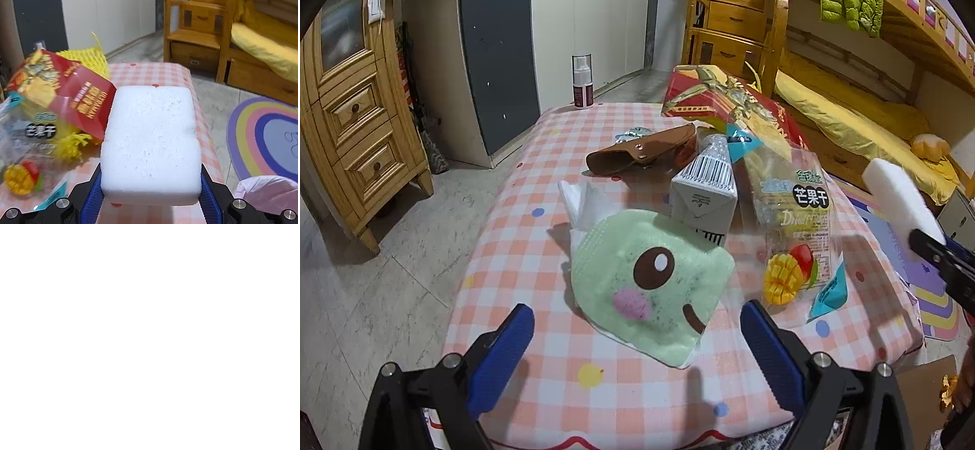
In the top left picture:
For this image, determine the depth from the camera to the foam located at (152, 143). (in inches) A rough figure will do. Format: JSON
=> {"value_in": 4}
